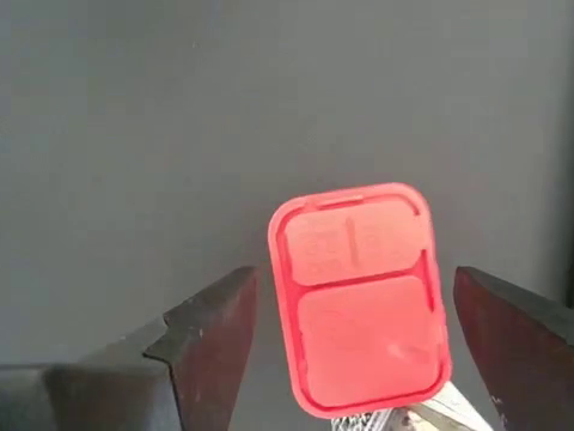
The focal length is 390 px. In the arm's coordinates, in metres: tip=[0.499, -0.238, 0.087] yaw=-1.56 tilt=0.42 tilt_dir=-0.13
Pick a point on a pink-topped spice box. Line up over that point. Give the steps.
Pink-topped spice box: pixel (361, 297)
Going straight down, the gripper lands at: (355, 283)
Gap right in the image ≈ 0.001 m
Gap up in the image ≈ -0.004 m
Image right, in the arm's axes = (cos(yaw), sin(yaw)) = (cos(-1.56), sin(-1.56)) = (0.011, -1.000)
Image up, in the arm's axes = (-sin(yaw), cos(yaw)) = (1.000, 0.011)
Move = gap right * image right + gap up * image up = 0.001 * (0.011, -1.000) + (-0.004) * (1.000, 0.011) = (-0.004, -0.001) m
Target = tip + move = (0.499, -0.238) + (-0.004, -0.001) = (0.495, -0.239) m
Distance to move = sqrt((-0.004)^2 + (-0.001)^2) = 0.004 m
Lined up before the move (within 0.02 m)? 0.004 < 0.02, so yes
